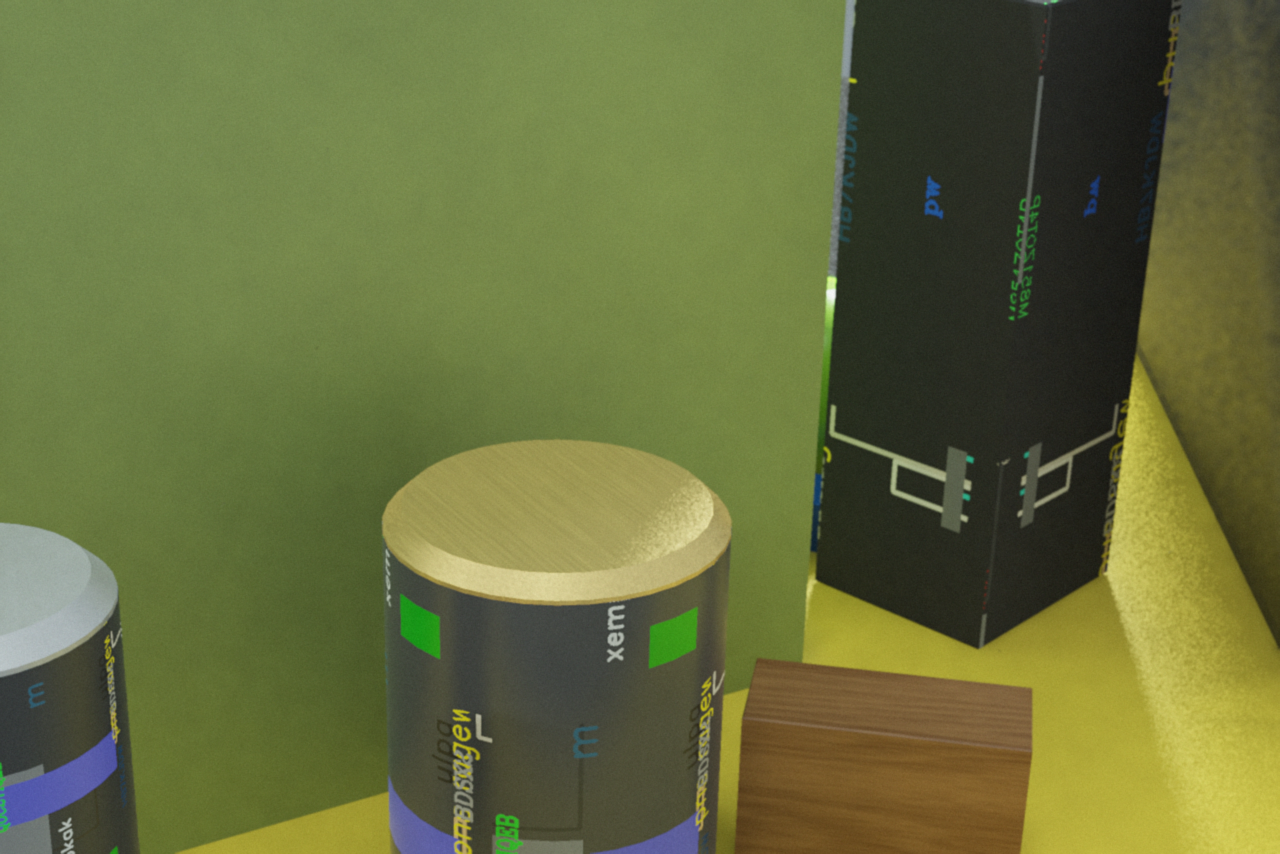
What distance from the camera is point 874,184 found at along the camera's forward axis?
0.579 m

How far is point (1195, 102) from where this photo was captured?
0.640 meters

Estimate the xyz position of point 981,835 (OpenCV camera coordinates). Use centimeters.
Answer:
(8.0, 9.5, 47.4)

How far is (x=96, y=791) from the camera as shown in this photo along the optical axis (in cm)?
34.1

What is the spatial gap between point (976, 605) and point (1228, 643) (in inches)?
3.14

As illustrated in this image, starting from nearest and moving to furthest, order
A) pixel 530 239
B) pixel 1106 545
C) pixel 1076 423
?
pixel 530 239, pixel 1076 423, pixel 1106 545

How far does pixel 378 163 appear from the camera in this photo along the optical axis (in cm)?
45.9

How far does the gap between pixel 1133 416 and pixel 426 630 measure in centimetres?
43.0

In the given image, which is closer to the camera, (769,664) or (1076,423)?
(769,664)

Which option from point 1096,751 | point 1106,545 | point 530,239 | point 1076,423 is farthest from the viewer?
point 1106,545

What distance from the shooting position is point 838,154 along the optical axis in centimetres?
458.9

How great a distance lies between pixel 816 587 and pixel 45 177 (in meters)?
0.297

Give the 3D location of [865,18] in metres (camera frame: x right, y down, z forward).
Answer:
(0.063, -0.114, 0.565)

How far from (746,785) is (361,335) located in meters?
0.139

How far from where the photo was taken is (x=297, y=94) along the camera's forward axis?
443mm

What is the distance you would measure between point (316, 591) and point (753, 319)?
0.133 m

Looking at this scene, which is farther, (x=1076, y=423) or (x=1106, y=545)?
(x=1106, y=545)

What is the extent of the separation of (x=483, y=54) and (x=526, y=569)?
0.130 m

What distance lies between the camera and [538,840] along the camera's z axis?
0.419 meters

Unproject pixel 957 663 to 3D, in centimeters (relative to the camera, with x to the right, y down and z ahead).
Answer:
(9.3, 6.9, 59.3)

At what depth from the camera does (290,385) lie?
0.467m

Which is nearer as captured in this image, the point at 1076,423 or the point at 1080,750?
the point at 1080,750

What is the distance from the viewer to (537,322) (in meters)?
0.496
